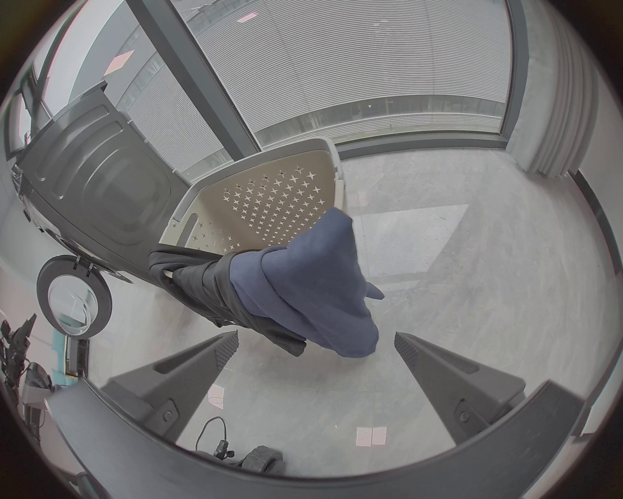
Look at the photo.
| deeper object, the spot at <349, 237> vs the spot at <323, 123> | the spot at <323, 123> |
| deeper object, the navy garment near <305, 285> vs the spot at <205, 133> | the spot at <205, 133> |
| deeper object, the spot at <452, 173> vs the spot at <364, 125> | the spot at <364, 125> |
| deeper object, the spot at <170, 328> vs the spot at <215, 293> | the spot at <170, 328> |
